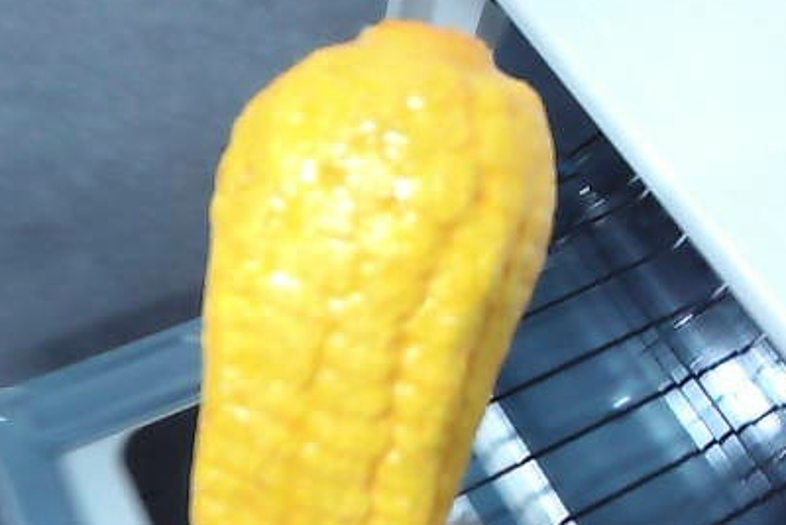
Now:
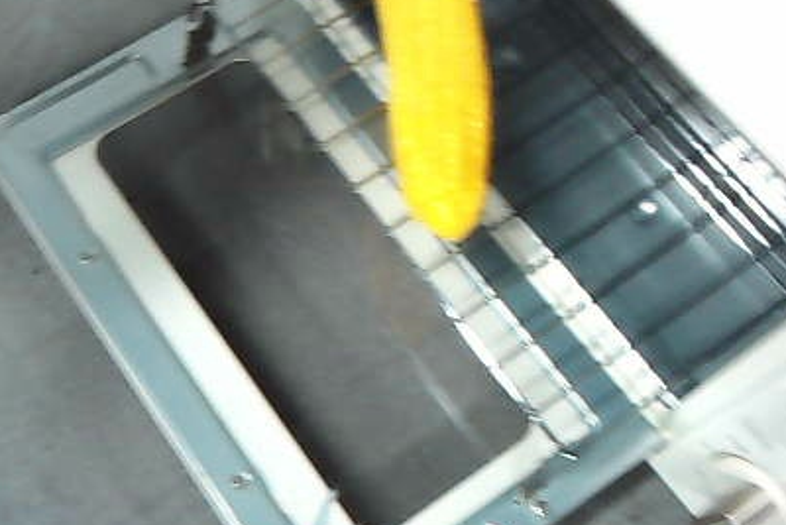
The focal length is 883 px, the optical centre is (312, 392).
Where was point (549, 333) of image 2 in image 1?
out of view
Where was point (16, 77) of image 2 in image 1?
[35, 324]
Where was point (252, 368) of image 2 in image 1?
out of view
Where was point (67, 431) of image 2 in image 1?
out of view
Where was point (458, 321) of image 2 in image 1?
out of view
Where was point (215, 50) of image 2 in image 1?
hidden
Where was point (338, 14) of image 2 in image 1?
hidden
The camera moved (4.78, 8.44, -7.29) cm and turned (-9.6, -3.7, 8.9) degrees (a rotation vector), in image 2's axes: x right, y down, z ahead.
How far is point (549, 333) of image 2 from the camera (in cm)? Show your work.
In image 1: out of view, so can't triangulate
Estimated depth ≈ 37.6 cm
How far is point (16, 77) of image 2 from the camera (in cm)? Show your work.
In image 1: (35, 324)
Lens distortion: small
With the camera's turn undone = (35, 324) rotated by (9.6, 3.7, -8.9) degrees = (72, 215)
Shift in y = 215 - 77 = 138 px
Pixels from centre = 215 - 392 = -177 px
Depth = (focal length * move down - pixels from centre * move ahead) / shift = (883 * 8.44 - (-177) * (-7.29)) / 138 = (7452.52 - 1290.33) / 138 = 6162.19 / 138 = 44.7 cm
